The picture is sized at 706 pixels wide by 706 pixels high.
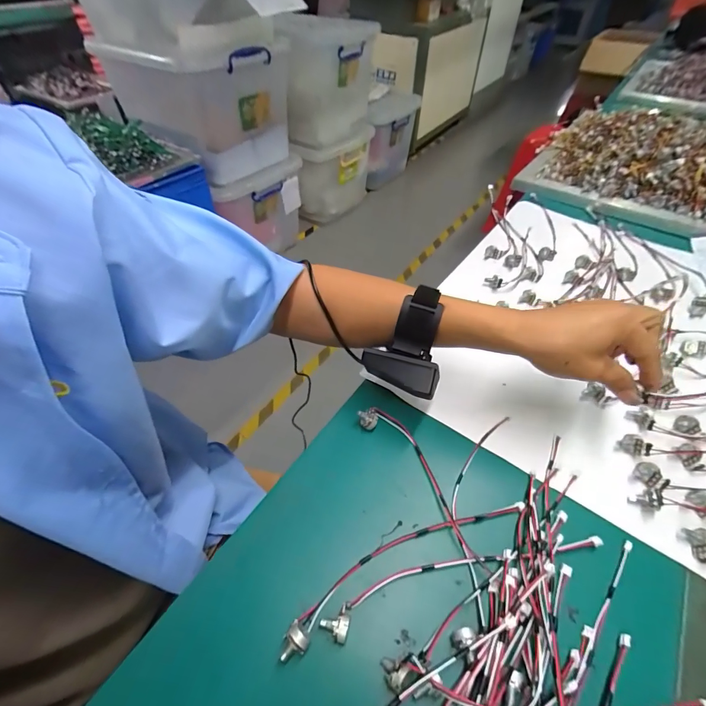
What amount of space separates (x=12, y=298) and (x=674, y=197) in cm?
84.1

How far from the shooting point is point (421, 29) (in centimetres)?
202.1

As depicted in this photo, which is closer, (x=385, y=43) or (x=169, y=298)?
(x=169, y=298)

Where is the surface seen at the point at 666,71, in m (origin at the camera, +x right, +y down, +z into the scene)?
(0.909, -0.817, 1.055)

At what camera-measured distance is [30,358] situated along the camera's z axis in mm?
178

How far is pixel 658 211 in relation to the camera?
0.602 meters

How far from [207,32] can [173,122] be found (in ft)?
1.037

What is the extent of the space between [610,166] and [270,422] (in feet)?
4.829

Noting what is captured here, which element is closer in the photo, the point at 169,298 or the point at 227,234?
the point at 169,298

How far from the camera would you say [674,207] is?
595 mm

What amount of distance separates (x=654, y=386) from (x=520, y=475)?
5.14 inches

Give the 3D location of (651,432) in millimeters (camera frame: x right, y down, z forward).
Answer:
(289, 77, 352)

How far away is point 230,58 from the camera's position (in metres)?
1.100

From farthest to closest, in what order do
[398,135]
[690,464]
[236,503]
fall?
[398,135]
[236,503]
[690,464]

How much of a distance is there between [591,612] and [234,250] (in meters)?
0.386

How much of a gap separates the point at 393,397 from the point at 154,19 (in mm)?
1318

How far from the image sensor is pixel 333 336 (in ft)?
1.146

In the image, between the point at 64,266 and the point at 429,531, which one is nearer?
the point at 64,266

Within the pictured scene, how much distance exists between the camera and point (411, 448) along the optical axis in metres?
0.350

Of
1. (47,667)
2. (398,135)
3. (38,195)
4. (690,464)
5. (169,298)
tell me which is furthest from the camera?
(398,135)

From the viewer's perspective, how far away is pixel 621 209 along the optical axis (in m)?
0.618

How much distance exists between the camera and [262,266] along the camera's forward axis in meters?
0.306

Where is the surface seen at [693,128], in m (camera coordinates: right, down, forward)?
(0.639, -0.421, 0.683)
